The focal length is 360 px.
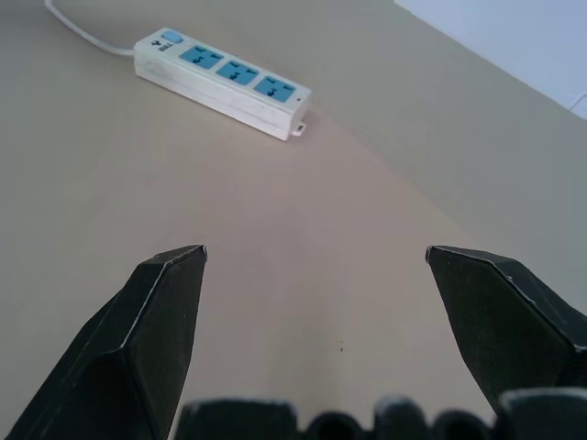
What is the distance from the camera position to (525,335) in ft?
0.215

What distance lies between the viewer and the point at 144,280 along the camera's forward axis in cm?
7.2

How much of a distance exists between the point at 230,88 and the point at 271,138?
0.062 m

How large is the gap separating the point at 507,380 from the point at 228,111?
0.343 metres

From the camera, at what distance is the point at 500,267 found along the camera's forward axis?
0.243 feet

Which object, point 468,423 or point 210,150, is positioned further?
point 210,150

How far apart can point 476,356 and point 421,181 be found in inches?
12.87

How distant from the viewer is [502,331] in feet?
0.235

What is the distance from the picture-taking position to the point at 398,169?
0.387 metres

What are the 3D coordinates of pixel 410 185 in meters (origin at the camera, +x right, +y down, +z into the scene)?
(0.126, -0.035, 0.375)

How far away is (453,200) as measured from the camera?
0.378 metres

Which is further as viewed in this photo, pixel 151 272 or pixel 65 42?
pixel 65 42

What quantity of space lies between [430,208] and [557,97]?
40.6cm

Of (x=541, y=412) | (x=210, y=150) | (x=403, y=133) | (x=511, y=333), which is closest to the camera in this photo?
(x=541, y=412)

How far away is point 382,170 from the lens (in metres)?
0.380

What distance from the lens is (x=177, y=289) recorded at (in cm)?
8.0

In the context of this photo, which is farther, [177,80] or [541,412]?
[177,80]

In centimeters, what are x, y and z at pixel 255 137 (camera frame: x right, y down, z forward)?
(-3.4, -8.2, 36.3)

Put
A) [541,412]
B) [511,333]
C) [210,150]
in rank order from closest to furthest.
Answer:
1. [541,412]
2. [511,333]
3. [210,150]

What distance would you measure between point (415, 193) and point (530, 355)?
320 millimetres

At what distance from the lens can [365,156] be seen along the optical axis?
15.21 inches

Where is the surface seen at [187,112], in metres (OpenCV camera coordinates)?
(-0.101, -0.107, 0.360)

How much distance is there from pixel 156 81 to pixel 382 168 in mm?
251
